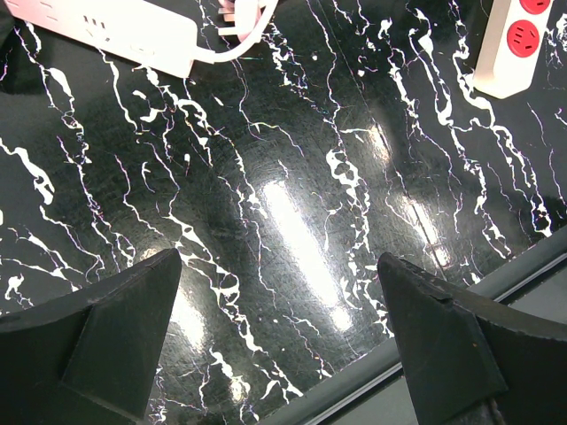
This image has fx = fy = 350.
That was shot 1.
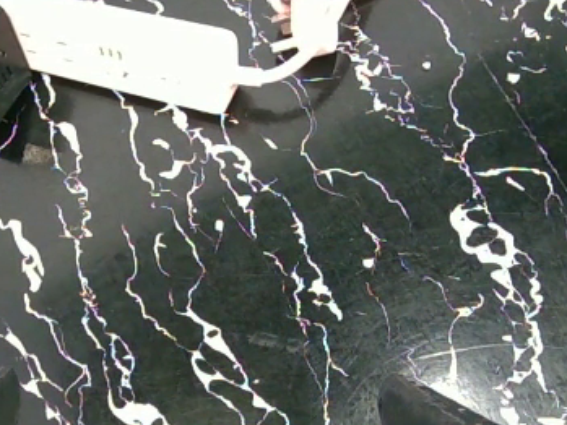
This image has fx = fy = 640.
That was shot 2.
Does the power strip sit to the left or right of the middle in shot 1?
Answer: right
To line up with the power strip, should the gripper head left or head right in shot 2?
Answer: left
